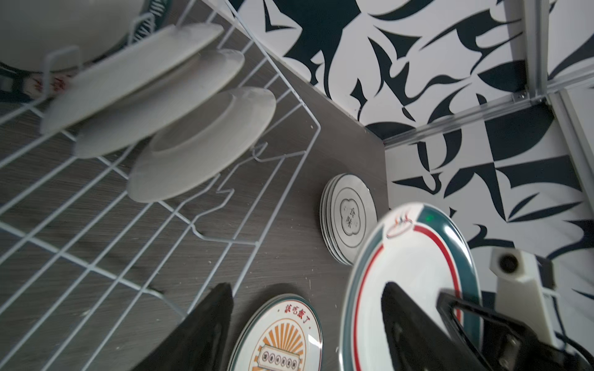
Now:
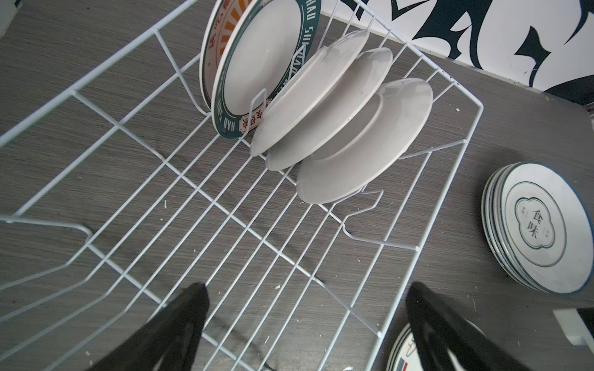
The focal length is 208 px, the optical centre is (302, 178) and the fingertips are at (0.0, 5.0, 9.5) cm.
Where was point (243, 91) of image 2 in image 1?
[28, 38]
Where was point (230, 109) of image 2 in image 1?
[5, 60]
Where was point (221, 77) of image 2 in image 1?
out of view
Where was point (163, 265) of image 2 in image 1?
out of view
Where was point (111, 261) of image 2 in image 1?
out of view
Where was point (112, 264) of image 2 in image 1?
out of view
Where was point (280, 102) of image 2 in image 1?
[104, 66]
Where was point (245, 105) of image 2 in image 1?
[35, 60]
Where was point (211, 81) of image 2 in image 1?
out of view
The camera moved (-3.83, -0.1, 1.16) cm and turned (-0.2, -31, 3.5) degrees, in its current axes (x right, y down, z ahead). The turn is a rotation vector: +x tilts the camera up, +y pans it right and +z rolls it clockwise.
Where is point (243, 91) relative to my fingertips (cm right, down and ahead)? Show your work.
In image 1: (28, 38)
Lens distortion: small
Without the rotation = (28, 38) rotated by (0.2, 31, -3.5) degrees = (214, 95)
Disparity in x = 214 − 243 = -29 px
Pixels from centre = 214 − 302 = -88 px
Depth = (focal length × move right − pixels from centre × move ahead) / disparity = (208 × (-3.83) − (-88) × 1.16) / (-29) = (-796.64 − (-102.08)) / (-29) = -694.56 / (-29) = 24.0 cm
Right of the camera ≈ -6.9 cm
Down from the camera ≈ -9.5 cm
Offset = (right, down, depth) − fingertips = (-6.9, -9.5, 24.0) − (0.0, 5.0, 9.5) = (-6.9, -14.5, 14.5) cm
Between the fingers? no
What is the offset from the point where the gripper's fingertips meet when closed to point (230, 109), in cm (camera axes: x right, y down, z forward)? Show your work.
In image 1: (5, 60)
Lens distortion: small, but non-square pixels can throw off triangulation
Depth ≈ 23.5 cm
Right of the camera ≈ -8.2 cm
Down from the camera ≈ -7.4 cm
Offset = (right, down, depth) − fingertips = (-8.2, -7.4, 23.5) − (0.0, 5.0, 9.5) = (-8.2, -12.4, 14.0) cm
Between the fingers? no
